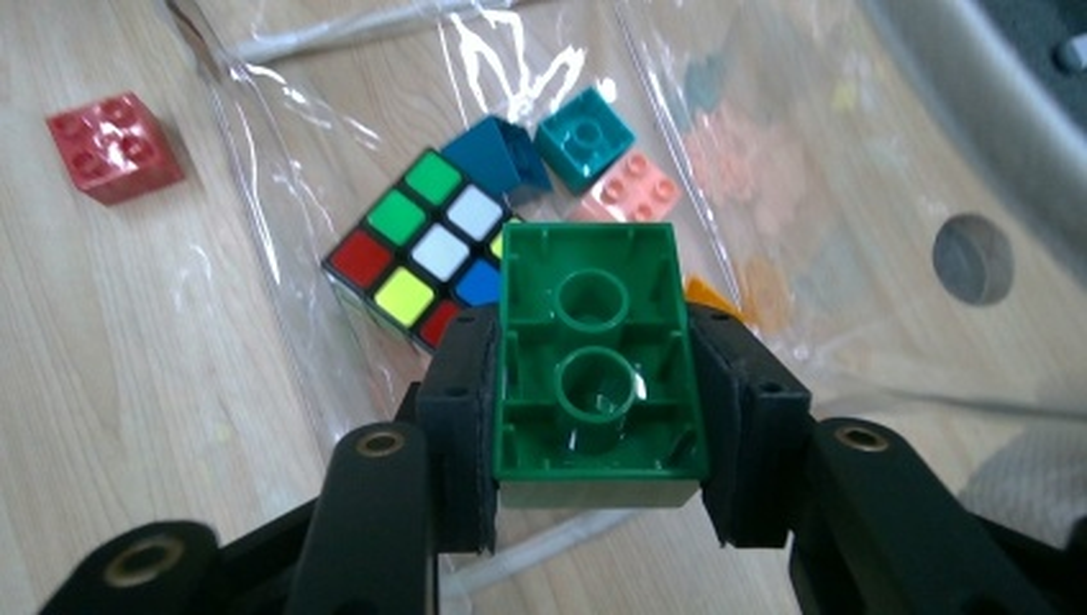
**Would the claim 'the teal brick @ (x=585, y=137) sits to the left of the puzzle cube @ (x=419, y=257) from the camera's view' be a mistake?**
yes

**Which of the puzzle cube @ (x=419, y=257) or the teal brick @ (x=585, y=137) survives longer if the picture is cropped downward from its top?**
the puzzle cube

